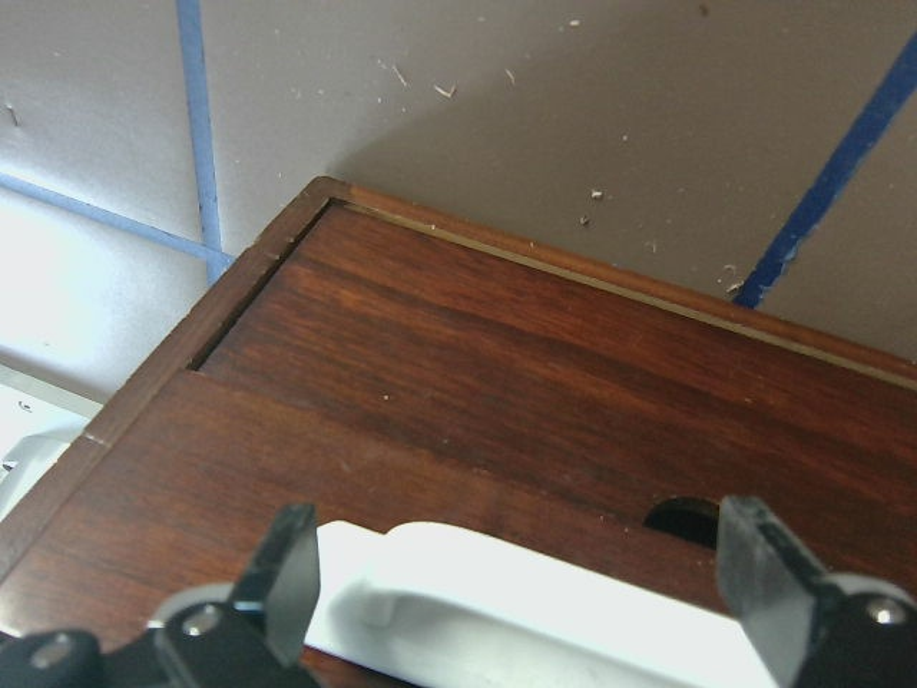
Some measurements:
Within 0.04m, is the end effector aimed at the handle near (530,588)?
yes

